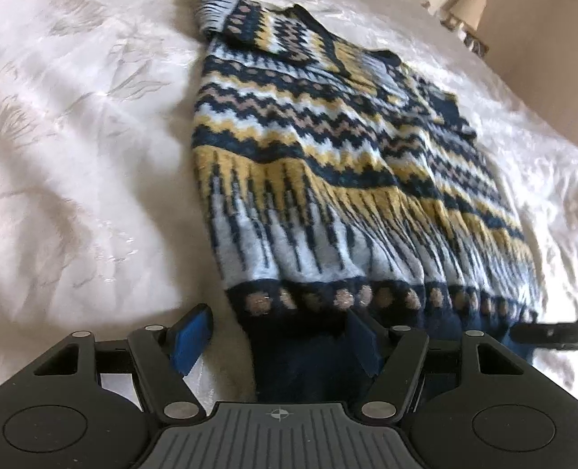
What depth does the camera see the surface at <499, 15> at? The z-distance from the camera to the surface at <499, 15> is 1443 millimetres.
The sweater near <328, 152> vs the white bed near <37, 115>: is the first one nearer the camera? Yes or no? No.
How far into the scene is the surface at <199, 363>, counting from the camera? Relative to the camera, the surface at <199, 363> sits at a depth of 124 millimetres.
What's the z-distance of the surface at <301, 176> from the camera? The camera depth at the surface at <301, 176> is 199 millimetres.
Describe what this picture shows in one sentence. A dark gripper is held over a striped, patterned knit garment that lies on rumpled pale fabric with a faint print.
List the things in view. A patterned knit garment, pale printed fabric beneath it, and the black and blue parts of a gripper.
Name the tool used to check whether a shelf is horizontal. A spirit level.
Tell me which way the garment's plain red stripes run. The garment has no plain red stripes; its patterned bands are navy, yellow, white and brownish.
